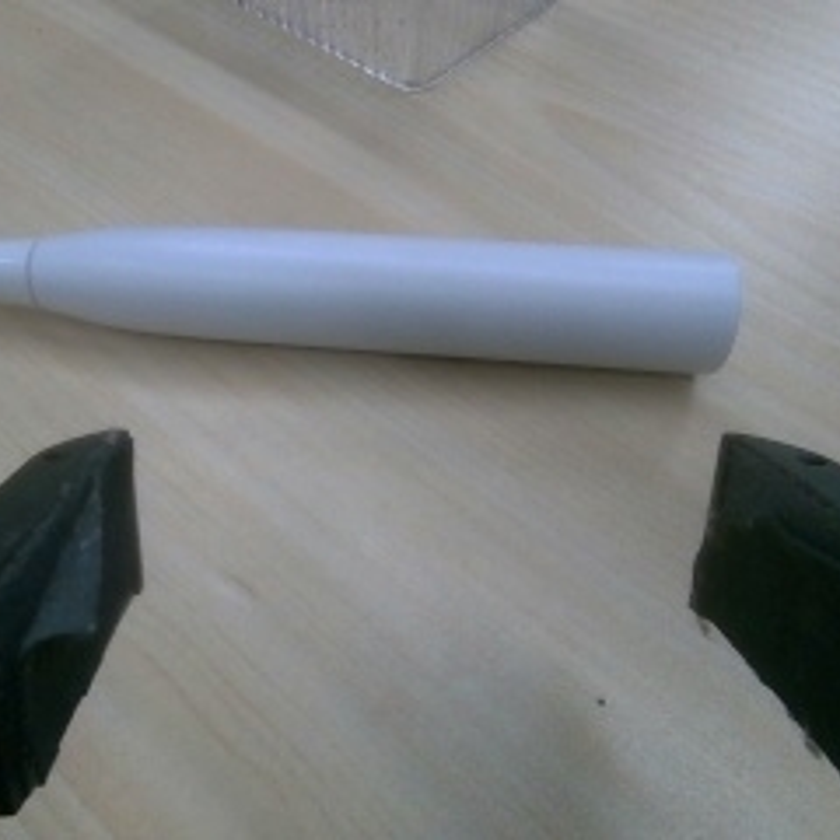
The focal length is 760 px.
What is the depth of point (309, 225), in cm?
19.8
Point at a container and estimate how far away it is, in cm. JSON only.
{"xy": [404, 40], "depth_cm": 21.4}
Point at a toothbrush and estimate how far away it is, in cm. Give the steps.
Pixel: (309, 295)
Endpoints: (206, 338), (213, 229)
Size in pixels = √((213 − 206)² + (338 − 229)²) = 109 px
Real size ≈ 2.4 cm
Depth = focal length × real size ÷ size in pixels = 760 × 2.4 ÷ 109 = 16.7 cm
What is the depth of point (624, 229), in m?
0.195
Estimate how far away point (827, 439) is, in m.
0.161
